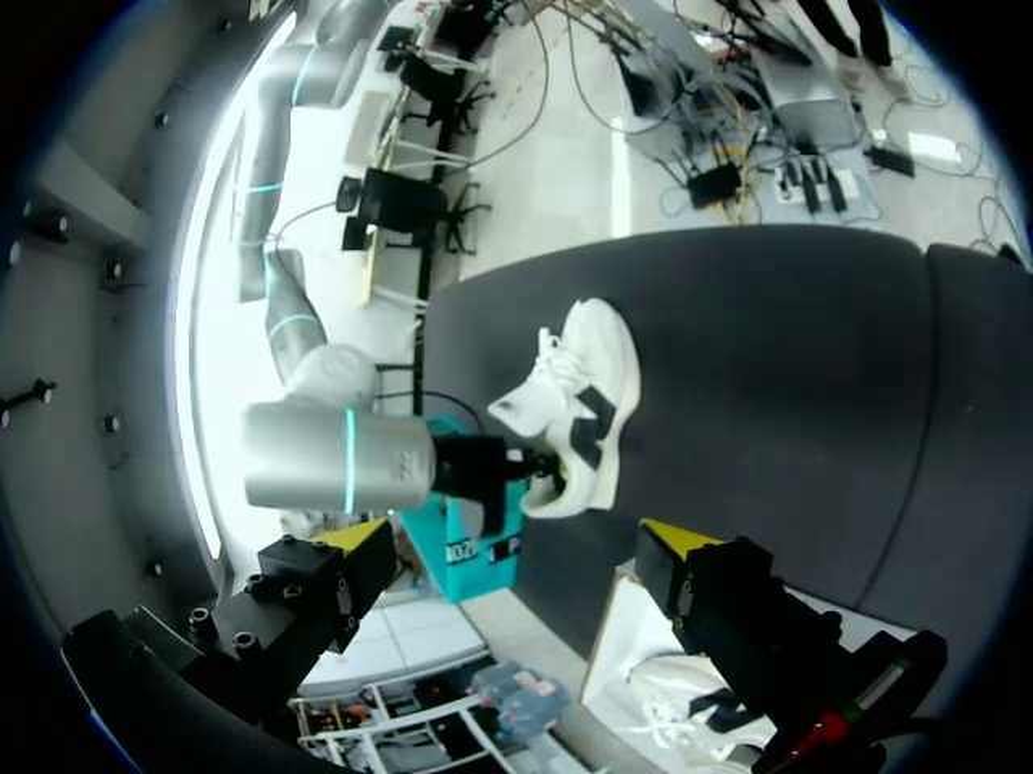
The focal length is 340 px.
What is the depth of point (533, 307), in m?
0.590
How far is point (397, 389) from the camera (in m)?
3.265
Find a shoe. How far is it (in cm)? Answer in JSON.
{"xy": [583, 387], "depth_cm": 40.6}
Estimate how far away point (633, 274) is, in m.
0.407
